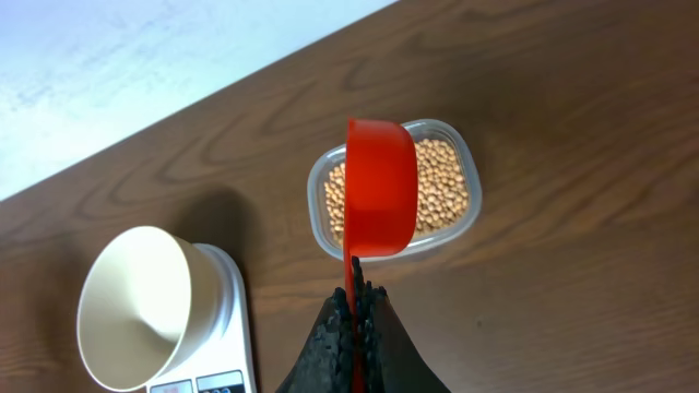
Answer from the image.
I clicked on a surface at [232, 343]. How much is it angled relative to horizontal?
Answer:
2 deg
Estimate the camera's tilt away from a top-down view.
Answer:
26 deg
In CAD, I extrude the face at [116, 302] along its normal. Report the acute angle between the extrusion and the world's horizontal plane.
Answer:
18 deg
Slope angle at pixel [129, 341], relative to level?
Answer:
66 deg
